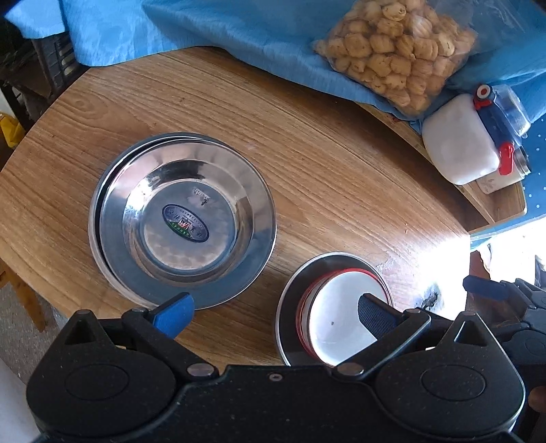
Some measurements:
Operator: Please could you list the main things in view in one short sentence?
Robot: There are steel plates, a steel bowl with white and red dishware in it, a clear bag of tan pieces, some containers, blue cloth, a wooden table and a black gripper with blue pads.
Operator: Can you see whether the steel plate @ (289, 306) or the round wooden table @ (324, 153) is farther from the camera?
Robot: round wooden table
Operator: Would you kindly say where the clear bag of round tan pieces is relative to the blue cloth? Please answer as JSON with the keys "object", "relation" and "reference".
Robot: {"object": "clear bag of round tan pieces", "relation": "on", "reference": "blue cloth"}
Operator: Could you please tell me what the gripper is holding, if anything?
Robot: Nothing
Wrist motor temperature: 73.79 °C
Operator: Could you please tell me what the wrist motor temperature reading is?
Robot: 73.79 °C
